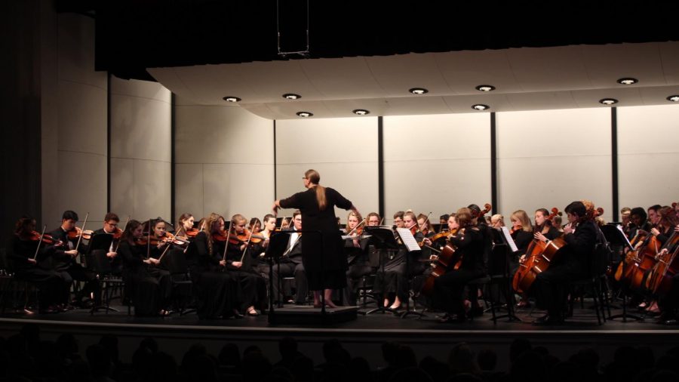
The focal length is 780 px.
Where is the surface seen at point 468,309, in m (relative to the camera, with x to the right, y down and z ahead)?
(1.34, 1.22, 8.08)

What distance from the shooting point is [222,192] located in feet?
43.7

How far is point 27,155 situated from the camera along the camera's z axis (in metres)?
10.7

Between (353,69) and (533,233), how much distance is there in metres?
3.04

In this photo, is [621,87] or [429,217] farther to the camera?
[429,217]

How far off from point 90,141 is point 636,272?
780 centimetres

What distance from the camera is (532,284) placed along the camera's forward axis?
24.8ft

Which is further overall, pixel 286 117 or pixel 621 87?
pixel 286 117

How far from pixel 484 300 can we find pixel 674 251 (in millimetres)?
2392

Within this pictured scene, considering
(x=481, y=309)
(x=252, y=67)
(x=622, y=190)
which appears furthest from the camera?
(x=622, y=190)

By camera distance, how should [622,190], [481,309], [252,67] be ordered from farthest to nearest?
[622,190] > [252,67] > [481,309]

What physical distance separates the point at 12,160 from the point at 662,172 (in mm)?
9718

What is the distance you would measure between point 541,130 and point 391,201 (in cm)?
277

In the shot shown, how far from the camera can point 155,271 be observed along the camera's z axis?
344 inches

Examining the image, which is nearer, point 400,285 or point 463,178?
point 400,285

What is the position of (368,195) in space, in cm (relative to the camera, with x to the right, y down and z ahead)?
(51, 7, 1358)

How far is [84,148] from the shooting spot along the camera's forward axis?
1151 cm

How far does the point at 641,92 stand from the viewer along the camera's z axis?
10.8m

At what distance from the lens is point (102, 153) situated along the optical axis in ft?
39.1

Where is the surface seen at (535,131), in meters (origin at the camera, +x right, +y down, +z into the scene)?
(3.21, -0.97, 12.78)

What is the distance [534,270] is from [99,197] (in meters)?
7.00

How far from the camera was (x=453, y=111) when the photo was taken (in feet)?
40.8

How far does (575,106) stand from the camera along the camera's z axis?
11.7 metres
